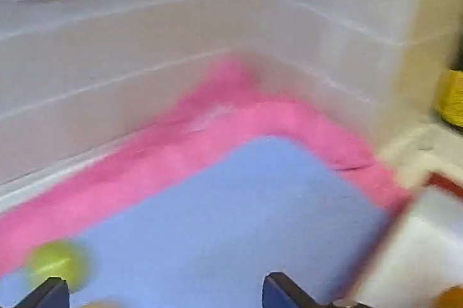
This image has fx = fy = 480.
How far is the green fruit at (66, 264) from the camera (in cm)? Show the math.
Real span ≈ 5.4 cm
Opposite edges: (27, 259), (90, 268)
Span in the image = √((90 - 27)² + (268 - 259)²) = 64 px
Depth = focal length · real span / span in the image = 480 · 5.4 / 64 = 40.5 cm
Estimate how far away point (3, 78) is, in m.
0.386
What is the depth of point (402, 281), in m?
0.412
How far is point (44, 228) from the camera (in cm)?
43.8
